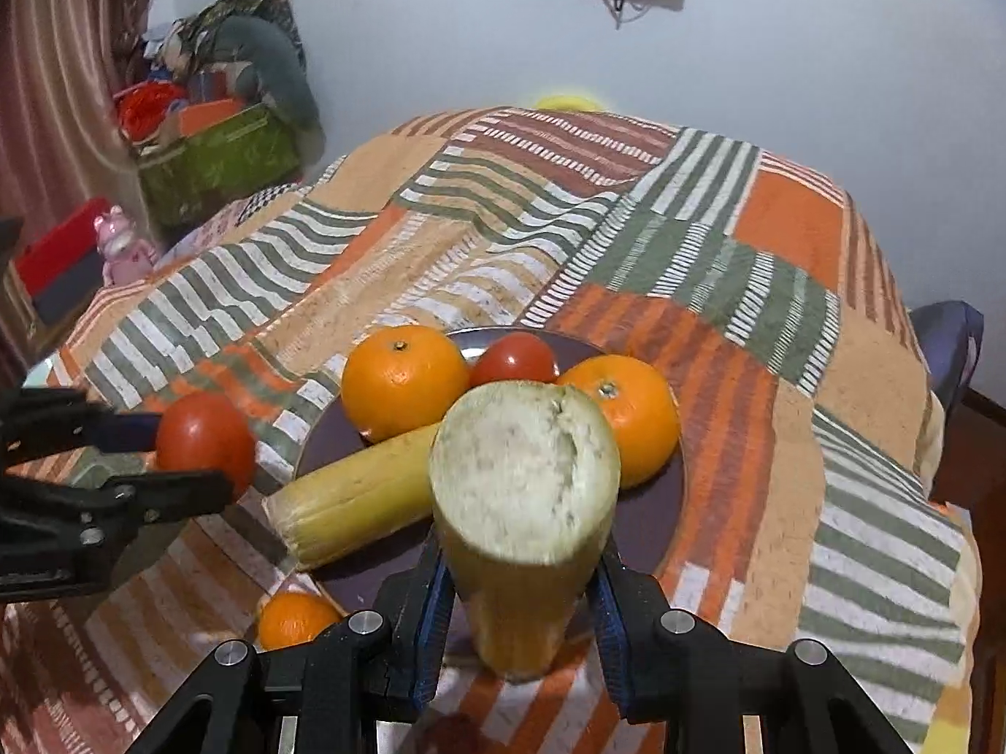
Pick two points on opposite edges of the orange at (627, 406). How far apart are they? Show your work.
Actual span ≈ 5.7 cm
Edges: (596, 356), (663, 465)
Apparent span = √((663 − 596)² + (465 − 356)²) = 128 px
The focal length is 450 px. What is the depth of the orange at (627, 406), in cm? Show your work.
Distance = focal length × actual span / apparent span = 450 × 5.7 / 128 = 20.0 cm
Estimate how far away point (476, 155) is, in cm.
38.6
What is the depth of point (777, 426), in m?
0.252
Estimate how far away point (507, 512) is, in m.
0.077
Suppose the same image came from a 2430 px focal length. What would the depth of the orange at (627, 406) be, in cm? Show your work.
Distance = focal length × actual span / apparent span = 2430 × 5.7 / 128 = 108.2 cm
